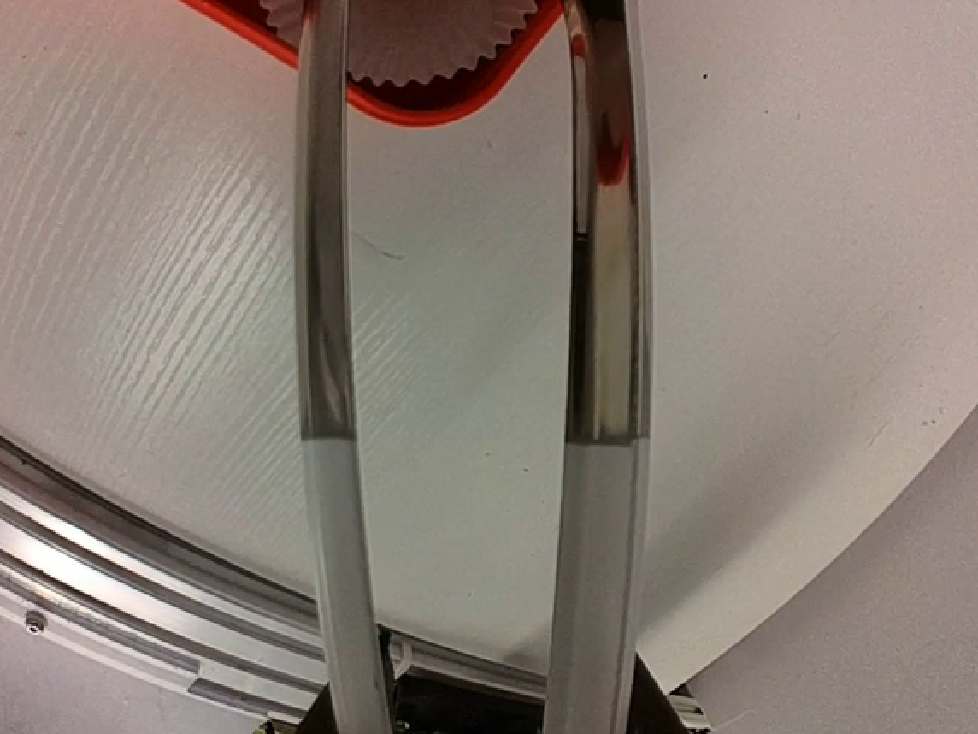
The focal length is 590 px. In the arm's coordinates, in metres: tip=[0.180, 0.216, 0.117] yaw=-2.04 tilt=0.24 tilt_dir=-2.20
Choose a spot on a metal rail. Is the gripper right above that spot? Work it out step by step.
Metal rail: at (110, 584)
Going straight down, the gripper lands at: (398, 346)
Error right in the picture ≈ -0.141 m
Error up in the picture ≈ -0.093 m
Picture right, in the arm's axes = (cos(yaw), sin(yaw)) = (cos(-2.04), sin(-2.04)) = (-0.452, -0.892)
Picture up, in the arm's axes = (-sin(yaw), cos(yaw)) = (0.892, -0.452)
Move = error right × picture right + error up × picture up = -0.141 × (-0.452, -0.892) + (-0.093) × (0.892, -0.452) = (-0.019, 0.168) m
Goal = tip + move = (0.180, 0.216) + (-0.019, 0.168) = (0.161, 0.384) m
Distance to move = √((-0.019)² + 0.168²) = 0.169 m
Lined up (within 0.02 m)? 0.169 ≥ 0.02, so no
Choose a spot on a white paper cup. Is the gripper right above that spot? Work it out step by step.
White paper cup: at (402, 36)
Going straight down, the gripper lands at: (398, 346)
Error right in the picture ≈ 0.003 m
Error up in the picture ≈ 0.099 m
Picture right, in the arm's axes = (cos(yaw), sin(yaw)) = (cos(-2.04), sin(-2.04)) = (-0.452, -0.892)
Picture up, in the arm's axes = (-sin(yaw), cos(yaw)) = (0.892, -0.452)
Move = error right × picture right + error up × picture up = 0.003 × (-0.452, -0.892) + 0.099 × (0.892, -0.452) = (0.087, -0.047) m
Goal = tip + move = (0.180, 0.216) + (0.087, -0.047) = (0.267, 0.169) m
Distance to move = √(0.087² + (-0.047)²) = 0.099 m
Lined up (within 0.02 m)? 0.099 ≥ 0.02, so no
